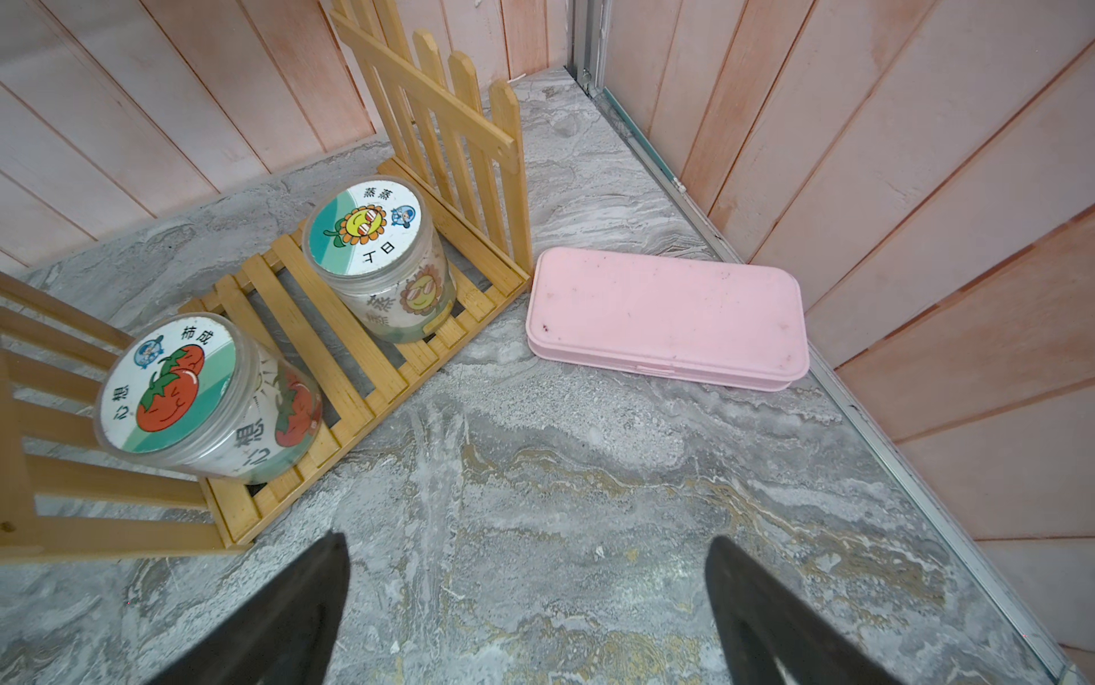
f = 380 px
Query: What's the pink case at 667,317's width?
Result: 92 millimetres.
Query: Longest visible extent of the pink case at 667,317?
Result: 205 millimetres.
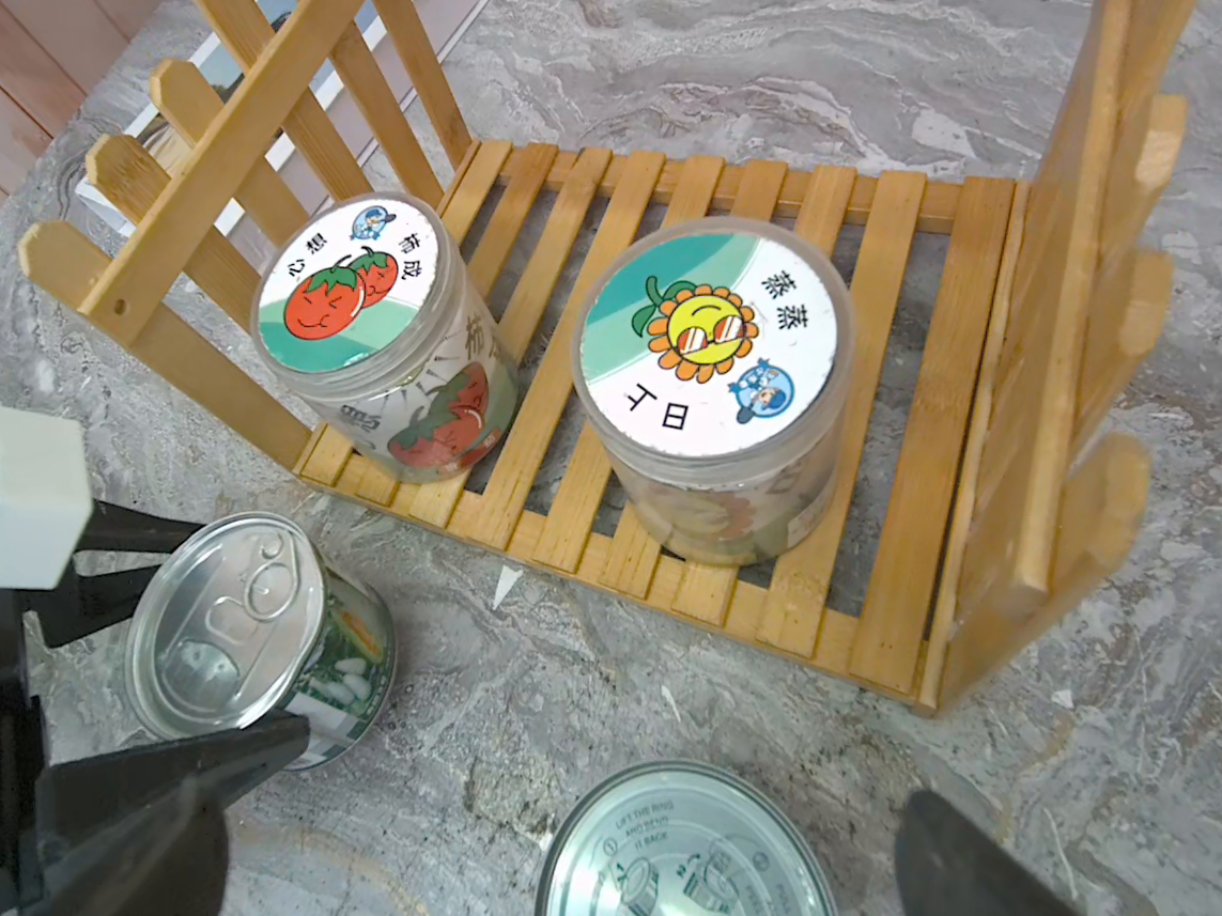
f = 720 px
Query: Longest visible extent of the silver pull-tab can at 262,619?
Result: 94 millimetres.
